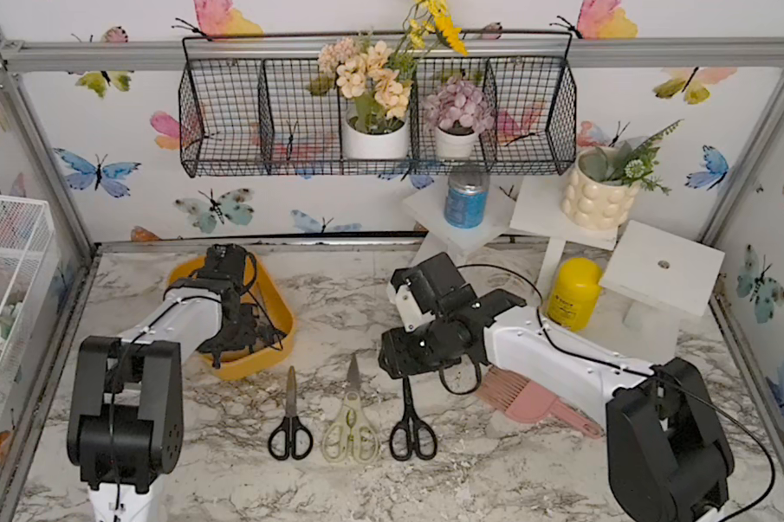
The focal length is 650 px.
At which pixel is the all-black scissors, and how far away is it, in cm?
(409, 437), 98.3 cm
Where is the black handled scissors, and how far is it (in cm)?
(293, 436), 98.3 cm
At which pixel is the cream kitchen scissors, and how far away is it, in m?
(352, 432), 0.983 m
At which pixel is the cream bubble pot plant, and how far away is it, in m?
(599, 196), 0.891 m
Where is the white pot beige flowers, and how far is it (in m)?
(377, 80), 0.821 m
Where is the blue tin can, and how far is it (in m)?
(468, 190), 0.984 m
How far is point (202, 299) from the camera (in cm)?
77.1
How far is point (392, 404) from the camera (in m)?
1.022
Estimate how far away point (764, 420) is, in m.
1.012
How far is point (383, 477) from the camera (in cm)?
94.7
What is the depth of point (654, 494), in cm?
54.5
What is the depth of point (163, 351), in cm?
61.2
